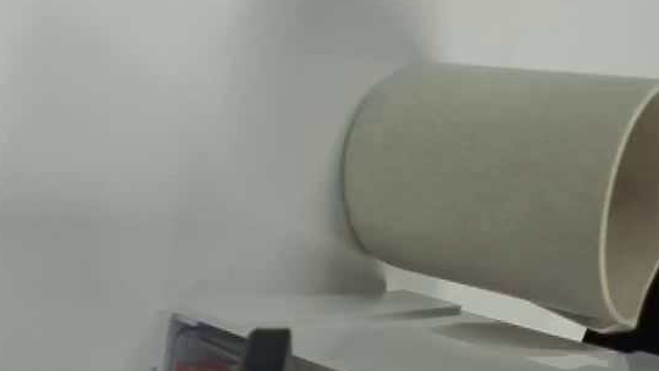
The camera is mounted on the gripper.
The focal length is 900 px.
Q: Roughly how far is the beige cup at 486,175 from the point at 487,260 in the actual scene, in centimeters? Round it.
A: 3 cm
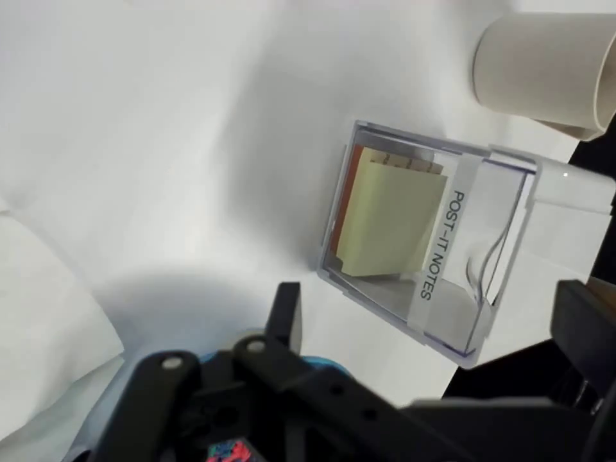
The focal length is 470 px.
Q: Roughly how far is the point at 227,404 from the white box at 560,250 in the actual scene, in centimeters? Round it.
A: 22 cm
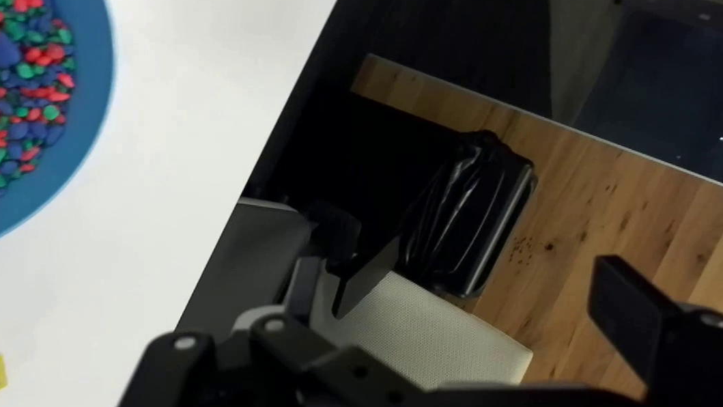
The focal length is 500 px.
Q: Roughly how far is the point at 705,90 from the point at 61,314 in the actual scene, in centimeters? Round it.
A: 556 cm
